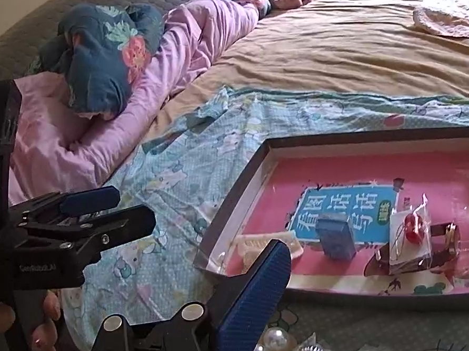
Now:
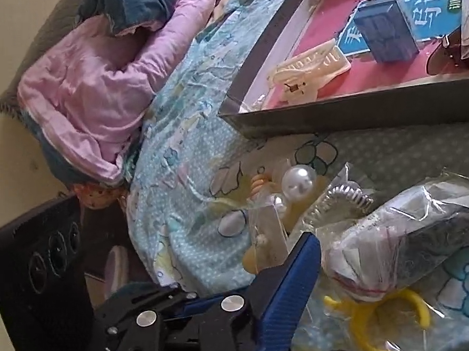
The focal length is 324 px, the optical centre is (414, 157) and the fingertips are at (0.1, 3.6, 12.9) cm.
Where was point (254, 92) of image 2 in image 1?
[219, 250]
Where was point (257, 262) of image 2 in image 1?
out of view
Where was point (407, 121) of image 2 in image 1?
[348, 305]
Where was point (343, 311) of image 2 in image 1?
out of view
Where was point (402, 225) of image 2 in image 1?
out of view
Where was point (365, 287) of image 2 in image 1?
out of view
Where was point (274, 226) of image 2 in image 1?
out of view
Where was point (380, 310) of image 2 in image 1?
out of view
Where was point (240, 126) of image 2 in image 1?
[211, 279]
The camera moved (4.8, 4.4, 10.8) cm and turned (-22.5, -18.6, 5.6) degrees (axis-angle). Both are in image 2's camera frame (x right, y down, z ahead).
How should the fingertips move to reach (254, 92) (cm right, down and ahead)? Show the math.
Same point in image 1: (219, 250)
Lens distortion: too large to triangulate
Depth by eye ≈ 28.1 cm
Right of the camera ≈ -15.4 cm
Down from the camera ≈ -6.3 cm
Offset = (right, down, depth) - fingertips = (-15.4, -6.3, 28.1) - (0.1, 3.6, 12.9) = (-15.5, -9.9, 15.2) cm
Between the fingers? no
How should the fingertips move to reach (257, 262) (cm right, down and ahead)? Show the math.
Same point in image 1: out of view, so can't triangulate
Depth by eye ≈ 15.4 cm
Right of the camera ≈ -8.5 cm
Down from the camera ≈ 5.7 cm
Offset = (right, down, depth) - fingertips = (-8.5, 5.7, 15.4) - (0.1, 3.6, 12.9) = (-8.6, 2.1, 2.5) cm
Between the fingers? no
